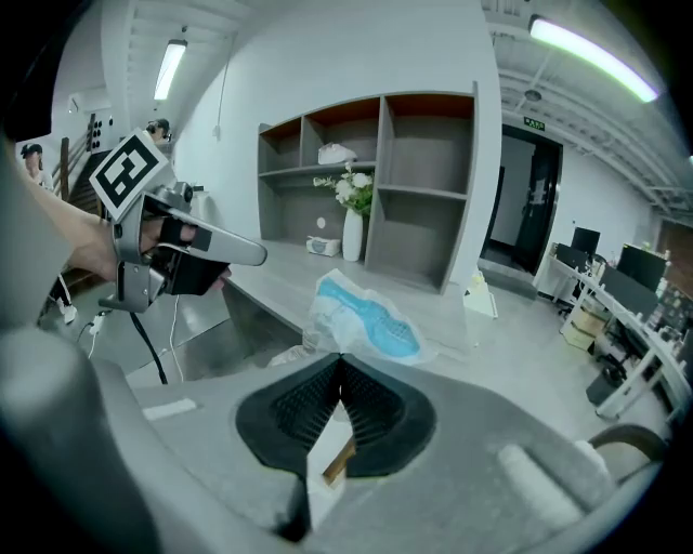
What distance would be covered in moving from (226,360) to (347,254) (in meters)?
1.000

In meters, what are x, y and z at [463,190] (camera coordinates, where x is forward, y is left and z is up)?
(0.375, -0.340, 0.241)

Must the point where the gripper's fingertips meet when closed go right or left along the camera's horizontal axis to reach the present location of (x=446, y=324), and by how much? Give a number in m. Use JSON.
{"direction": "right", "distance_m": 0.236}

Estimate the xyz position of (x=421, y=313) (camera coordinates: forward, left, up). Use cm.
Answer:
(35.8, -18.1, -8.9)

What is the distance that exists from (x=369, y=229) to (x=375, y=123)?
0.397 m

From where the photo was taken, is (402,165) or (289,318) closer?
(289,318)

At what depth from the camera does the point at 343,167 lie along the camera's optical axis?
18.25 inches

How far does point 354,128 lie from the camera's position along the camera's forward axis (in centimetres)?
48.8

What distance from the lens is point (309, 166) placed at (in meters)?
0.562

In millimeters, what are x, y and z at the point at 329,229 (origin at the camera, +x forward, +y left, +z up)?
(724, 66, 206)

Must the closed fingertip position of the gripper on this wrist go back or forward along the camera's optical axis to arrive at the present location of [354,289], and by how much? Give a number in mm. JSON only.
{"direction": "forward", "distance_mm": 20}

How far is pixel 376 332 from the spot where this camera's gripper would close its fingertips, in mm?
33

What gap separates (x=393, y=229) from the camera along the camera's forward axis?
56.7 centimetres

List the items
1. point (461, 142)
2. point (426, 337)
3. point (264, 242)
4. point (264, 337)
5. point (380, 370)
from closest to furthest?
point (380, 370), point (426, 337), point (461, 142), point (264, 242), point (264, 337)

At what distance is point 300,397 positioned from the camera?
6.7 centimetres

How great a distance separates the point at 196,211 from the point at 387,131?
6.173ft

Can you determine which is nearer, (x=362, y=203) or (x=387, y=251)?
(x=362, y=203)

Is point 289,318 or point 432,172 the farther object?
point 432,172

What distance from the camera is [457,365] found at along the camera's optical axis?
227mm

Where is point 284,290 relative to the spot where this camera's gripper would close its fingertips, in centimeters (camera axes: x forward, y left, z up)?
(30.3, 14.9, 1.4)

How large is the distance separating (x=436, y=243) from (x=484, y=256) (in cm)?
344.4

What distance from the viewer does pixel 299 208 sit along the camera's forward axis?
0.771 metres

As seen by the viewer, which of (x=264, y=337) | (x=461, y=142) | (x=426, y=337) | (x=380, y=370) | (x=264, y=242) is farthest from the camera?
(x=264, y=337)

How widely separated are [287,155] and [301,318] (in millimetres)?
804

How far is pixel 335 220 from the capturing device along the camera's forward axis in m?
0.692

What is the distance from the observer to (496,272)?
8.036 ft

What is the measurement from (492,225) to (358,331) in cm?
416.7
